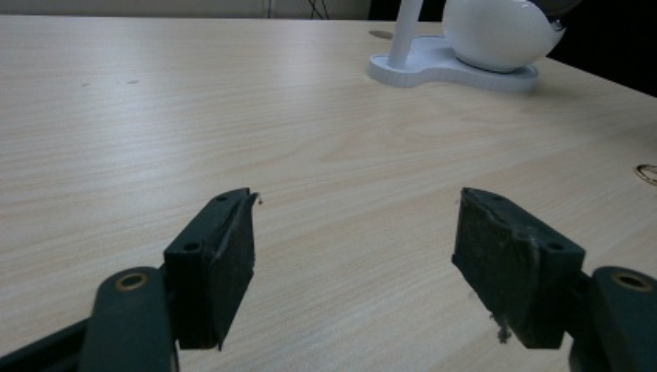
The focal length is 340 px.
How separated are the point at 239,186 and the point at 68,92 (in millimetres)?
167

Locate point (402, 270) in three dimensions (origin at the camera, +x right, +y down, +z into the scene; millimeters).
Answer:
(35, 40, 159)

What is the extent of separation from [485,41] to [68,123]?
1.252 ft

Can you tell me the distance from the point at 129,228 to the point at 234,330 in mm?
74

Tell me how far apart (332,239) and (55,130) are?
0.609ft

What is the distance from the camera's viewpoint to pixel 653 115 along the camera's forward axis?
390 millimetres

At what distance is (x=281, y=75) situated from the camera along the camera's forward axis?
0.329m

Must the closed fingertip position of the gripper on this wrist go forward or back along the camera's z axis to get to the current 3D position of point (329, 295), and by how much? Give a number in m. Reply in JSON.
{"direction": "forward", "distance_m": 0.029}

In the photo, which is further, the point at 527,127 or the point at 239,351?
the point at 527,127

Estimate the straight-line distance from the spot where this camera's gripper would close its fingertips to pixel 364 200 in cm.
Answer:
8.3

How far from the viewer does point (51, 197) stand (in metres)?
0.164

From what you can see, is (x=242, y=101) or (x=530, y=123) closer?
(x=242, y=101)

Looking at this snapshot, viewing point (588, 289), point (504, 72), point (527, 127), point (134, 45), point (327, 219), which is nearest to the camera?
point (588, 289)

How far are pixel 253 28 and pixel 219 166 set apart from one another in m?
0.314

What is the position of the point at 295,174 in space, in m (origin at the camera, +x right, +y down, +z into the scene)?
(-0.020, -0.007, 0.206)

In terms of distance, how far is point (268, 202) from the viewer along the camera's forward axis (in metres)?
0.183

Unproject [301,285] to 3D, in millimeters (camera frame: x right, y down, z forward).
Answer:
(-12, 43, 145)

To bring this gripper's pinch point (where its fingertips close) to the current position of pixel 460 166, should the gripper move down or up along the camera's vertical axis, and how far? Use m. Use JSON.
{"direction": "up", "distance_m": 0.022}

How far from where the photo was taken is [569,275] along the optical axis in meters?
0.066

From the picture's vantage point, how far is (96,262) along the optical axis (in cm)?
13.9

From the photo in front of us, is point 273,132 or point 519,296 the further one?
point 273,132

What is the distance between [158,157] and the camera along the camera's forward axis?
200 mm

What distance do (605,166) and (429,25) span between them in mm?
458

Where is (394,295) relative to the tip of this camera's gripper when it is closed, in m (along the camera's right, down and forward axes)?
(0.019, 0.040, 0.034)

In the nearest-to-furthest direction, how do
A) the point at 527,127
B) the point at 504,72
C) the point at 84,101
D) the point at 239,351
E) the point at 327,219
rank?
the point at 239,351, the point at 327,219, the point at 84,101, the point at 527,127, the point at 504,72

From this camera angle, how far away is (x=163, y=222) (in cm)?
16.1

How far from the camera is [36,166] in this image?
179 millimetres
